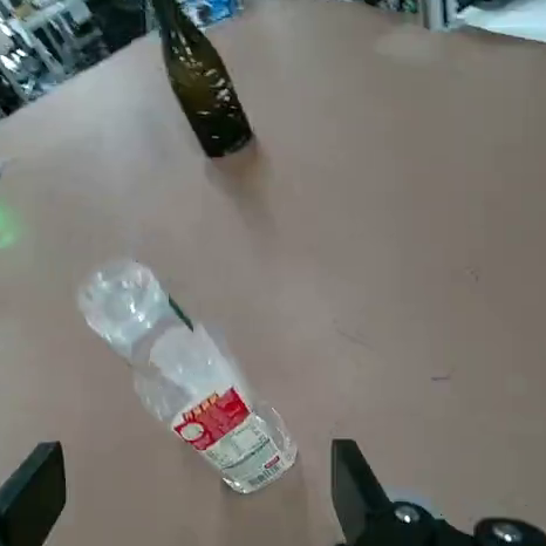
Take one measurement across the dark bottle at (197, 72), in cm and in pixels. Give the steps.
Real span ≈ 7.7 cm
Opposite edges: (172, 85), (221, 62)
Apparent span = sqrt((221 - 172)^2 + (85 - 62)^2) = 54 px
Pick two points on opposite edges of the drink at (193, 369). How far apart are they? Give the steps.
Real span ≈ 5.8 cm
Opposite edges: (148, 410), (219, 346)
Apparent span = sqrt((219 - 148)^2 + (410 - 346)^2) = 96 px
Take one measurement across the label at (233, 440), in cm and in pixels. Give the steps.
Real span ≈ 4.1 cm
Opposite edges: (209, 461), (260, 419)
Apparent span = sqrt((260 - 209)^2 + (461 - 419)^2) = 66 px
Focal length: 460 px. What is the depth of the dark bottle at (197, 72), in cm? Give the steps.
Depth = focal length * real span / apparent span = 460 * 7.7 / 54 = 65.6 cm
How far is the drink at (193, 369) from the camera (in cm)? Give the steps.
Depth = focal length * real span / apparent span = 460 * 5.8 / 96 = 27.8 cm
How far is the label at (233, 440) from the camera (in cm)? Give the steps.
Depth = focal length * real span / apparent span = 460 * 4.1 / 66 = 28.6 cm
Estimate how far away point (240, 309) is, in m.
0.466
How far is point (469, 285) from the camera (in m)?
0.375
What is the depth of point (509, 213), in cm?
40.8
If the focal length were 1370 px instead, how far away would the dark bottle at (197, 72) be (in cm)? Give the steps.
Depth = focal length * real span / apparent span = 1370 * 7.7 / 54 = 195.4 cm
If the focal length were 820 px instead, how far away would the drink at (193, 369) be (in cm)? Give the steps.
Depth = focal length * real span / apparent span = 820 * 5.8 / 96 = 49.5 cm
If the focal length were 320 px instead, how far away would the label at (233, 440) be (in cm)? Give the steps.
Depth = focal length * real span / apparent span = 320 * 4.1 / 66 = 19.9 cm
